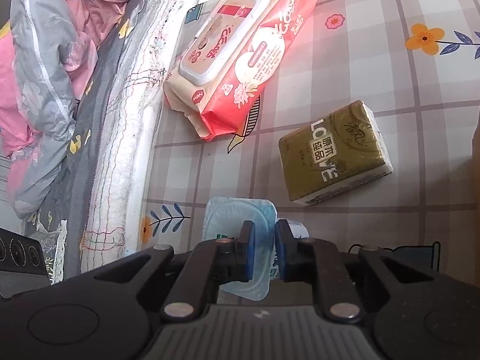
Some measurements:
Q1. What gripper opening do I need for the gold tissue packet at (338, 153), in centimeters? Just the number.
A1. 8

Q2. If I'm looking through this camera, how far away is the gold tissue packet at (338, 153), in centimeters? Just the number.
A2. 19

